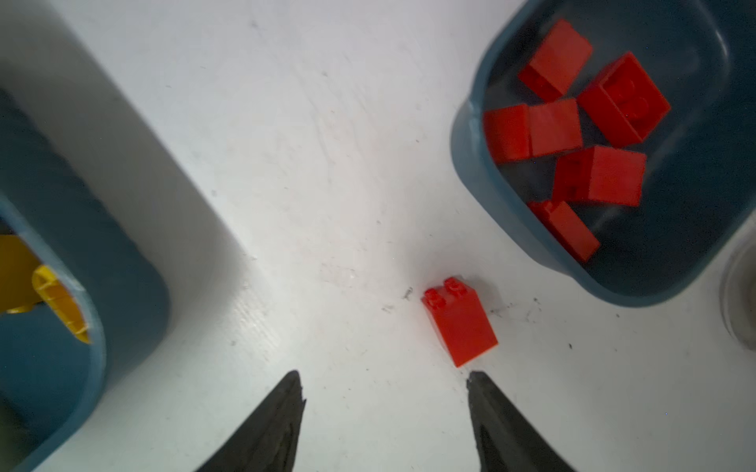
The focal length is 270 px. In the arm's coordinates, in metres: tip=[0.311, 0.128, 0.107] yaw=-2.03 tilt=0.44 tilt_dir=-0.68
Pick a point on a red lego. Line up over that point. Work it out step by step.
Red lego: at (453, 303)
Where the gripper would land: (366, 302)
Error right in the picture ≈ 0.053 m
Error up in the picture ≈ 0.006 m
Picture right, in the arm's axes = (cos(yaw), sin(yaw)) = (cos(-2.03), sin(-2.03)) = (-0.443, -0.896)
Picture up, in the arm's axes = (-sin(yaw), cos(yaw)) = (0.896, -0.443)
Move = error right × picture right + error up × picture up = 0.053 × (-0.443, -0.896) + 0.006 × (0.896, -0.443) = (-0.018, -0.050) m
Goal = tip + move = (0.311, 0.128) + (-0.018, -0.050) = (0.293, 0.078) m
Length of the move = √((-0.018)² + (-0.050)²) = 0.053 m
Lined up before the move (within 0.02 m)? 0.053 ≥ 0.02, so no
